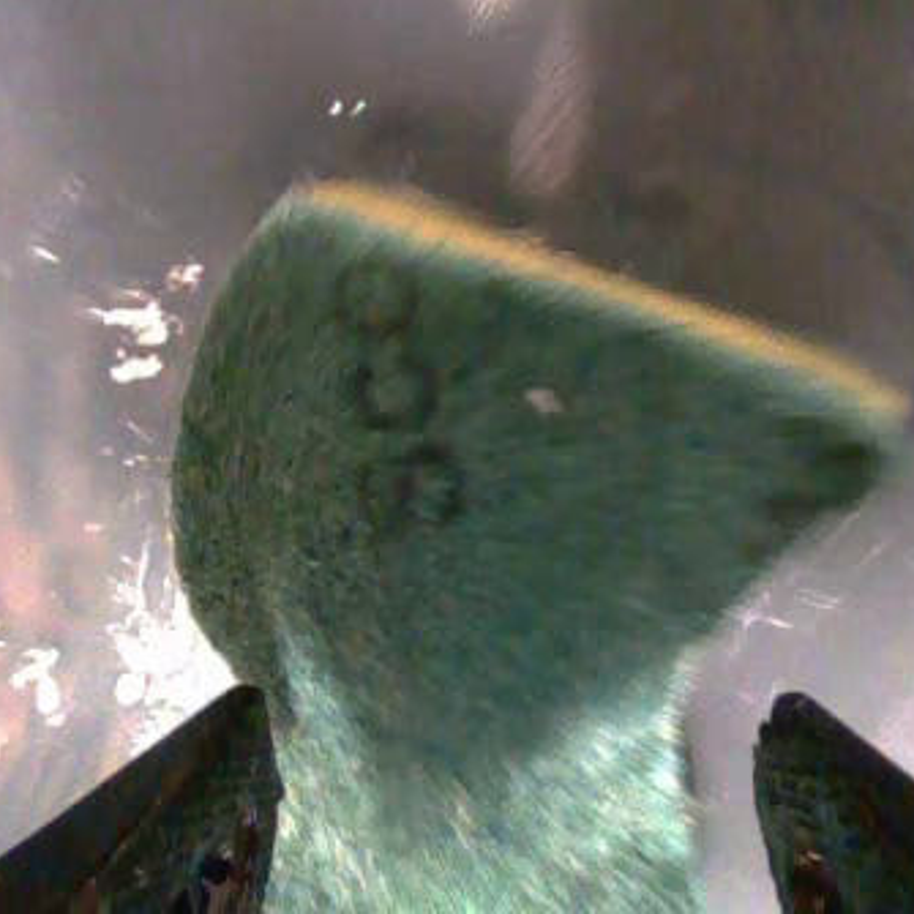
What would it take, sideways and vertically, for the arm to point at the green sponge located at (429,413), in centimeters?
left by 0.9 cm; up by 2.9 cm

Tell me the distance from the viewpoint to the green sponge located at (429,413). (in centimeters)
10.1 cm

